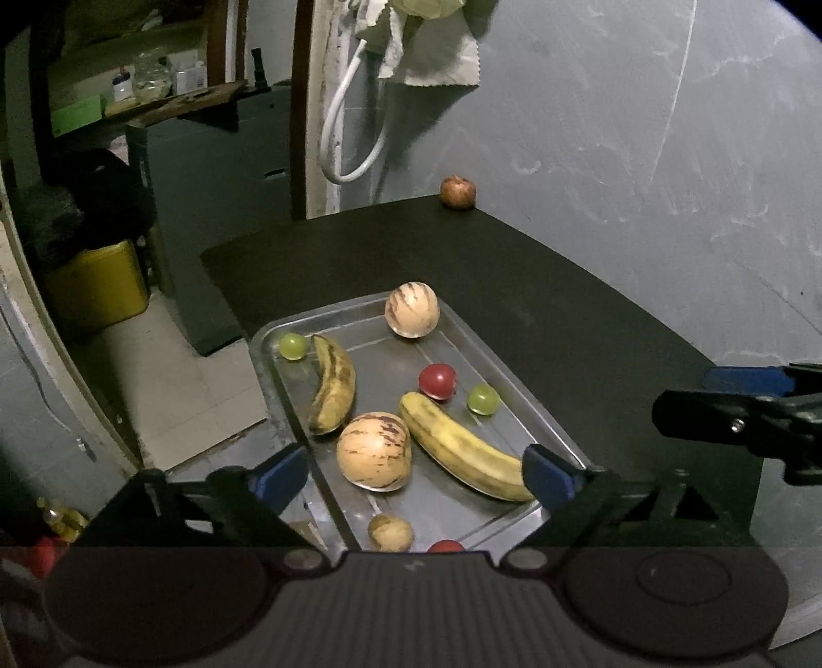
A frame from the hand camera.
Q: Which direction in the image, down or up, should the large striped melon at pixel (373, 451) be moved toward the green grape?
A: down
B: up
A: B
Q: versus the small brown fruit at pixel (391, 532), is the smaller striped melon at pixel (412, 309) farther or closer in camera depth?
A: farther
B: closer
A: A
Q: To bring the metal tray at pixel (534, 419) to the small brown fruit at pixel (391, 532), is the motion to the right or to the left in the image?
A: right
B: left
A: B
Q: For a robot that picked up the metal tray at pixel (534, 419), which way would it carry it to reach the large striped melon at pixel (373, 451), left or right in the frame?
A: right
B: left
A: B
